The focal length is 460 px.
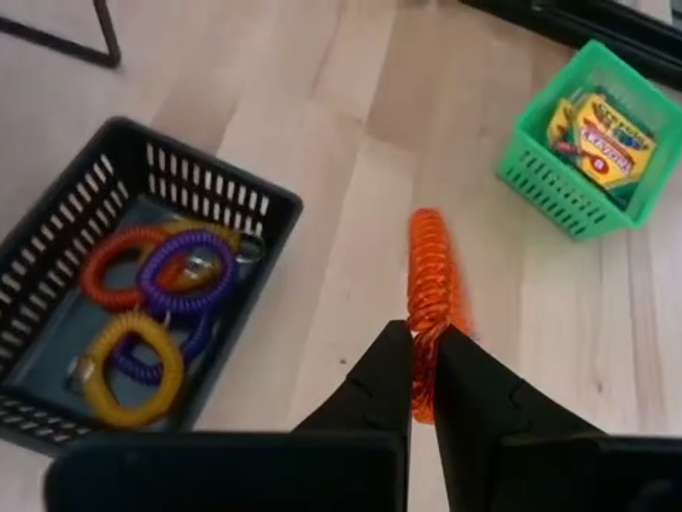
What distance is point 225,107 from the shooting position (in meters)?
0.34

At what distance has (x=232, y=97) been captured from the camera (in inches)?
13.54

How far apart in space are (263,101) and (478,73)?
20.6cm

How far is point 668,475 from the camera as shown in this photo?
0.03m

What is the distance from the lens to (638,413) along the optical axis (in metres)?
0.31

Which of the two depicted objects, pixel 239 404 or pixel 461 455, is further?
pixel 239 404

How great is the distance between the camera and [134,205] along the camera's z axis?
28.8 cm

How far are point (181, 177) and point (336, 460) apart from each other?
26.2cm

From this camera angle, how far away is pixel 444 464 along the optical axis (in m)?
0.08

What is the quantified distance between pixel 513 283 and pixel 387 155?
0.14m

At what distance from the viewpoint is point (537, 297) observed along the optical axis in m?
0.33

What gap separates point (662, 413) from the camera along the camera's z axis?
0.31 m

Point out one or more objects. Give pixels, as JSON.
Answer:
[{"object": "orange-red coil ring", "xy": [429, 273]}]

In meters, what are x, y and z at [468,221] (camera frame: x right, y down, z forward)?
(0.097, -0.027, 0.346)

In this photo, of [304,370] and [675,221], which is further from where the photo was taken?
[675,221]

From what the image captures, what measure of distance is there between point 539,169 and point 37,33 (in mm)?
366

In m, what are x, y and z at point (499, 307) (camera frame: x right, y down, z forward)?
(0.112, 0.037, 0.319)
